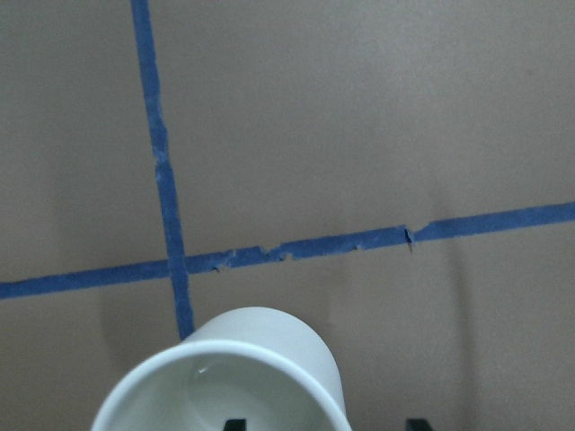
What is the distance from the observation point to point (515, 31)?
216mm

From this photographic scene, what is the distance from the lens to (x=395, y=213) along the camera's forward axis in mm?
218

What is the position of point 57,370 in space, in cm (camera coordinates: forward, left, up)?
(22.9, 12.8, -8.7)

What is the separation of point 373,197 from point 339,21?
9.7 centimetres

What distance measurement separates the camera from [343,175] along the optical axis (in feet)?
0.724

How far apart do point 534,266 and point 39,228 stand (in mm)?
266

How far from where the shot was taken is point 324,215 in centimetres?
22.1

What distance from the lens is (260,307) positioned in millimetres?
222

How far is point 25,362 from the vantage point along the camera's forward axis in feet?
0.756

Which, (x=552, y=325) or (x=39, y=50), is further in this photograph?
(x=39, y=50)

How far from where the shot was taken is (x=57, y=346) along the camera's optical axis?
0.753 ft

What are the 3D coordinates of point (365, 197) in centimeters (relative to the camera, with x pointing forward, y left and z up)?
(21.9, -4.0, 0.9)

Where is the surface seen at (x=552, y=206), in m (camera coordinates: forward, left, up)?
(0.212, -0.135, 0.004)

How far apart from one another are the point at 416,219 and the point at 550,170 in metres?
0.072

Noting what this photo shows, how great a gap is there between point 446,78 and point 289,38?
0.282 ft

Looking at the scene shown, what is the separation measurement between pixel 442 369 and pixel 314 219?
10.1cm

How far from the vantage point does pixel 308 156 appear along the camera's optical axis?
0.222 metres

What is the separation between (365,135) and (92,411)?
0.211 m

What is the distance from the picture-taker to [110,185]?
0.230m

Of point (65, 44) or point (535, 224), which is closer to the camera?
point (535, 224)
